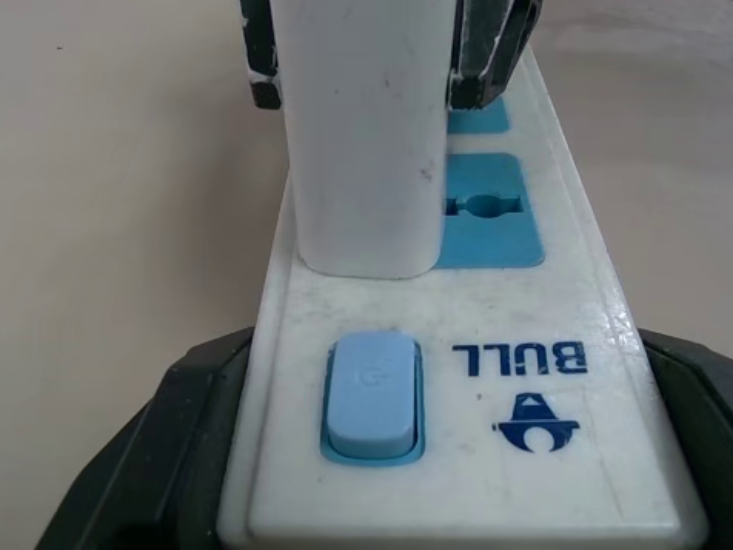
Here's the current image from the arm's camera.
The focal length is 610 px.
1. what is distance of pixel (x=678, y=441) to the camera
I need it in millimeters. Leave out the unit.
76
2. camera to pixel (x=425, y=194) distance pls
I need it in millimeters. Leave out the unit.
91
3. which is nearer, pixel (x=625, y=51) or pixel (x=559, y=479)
pixel (x=559, y=479)
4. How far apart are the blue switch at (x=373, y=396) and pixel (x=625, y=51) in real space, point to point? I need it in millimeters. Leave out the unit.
191
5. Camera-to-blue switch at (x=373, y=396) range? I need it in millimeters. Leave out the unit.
78
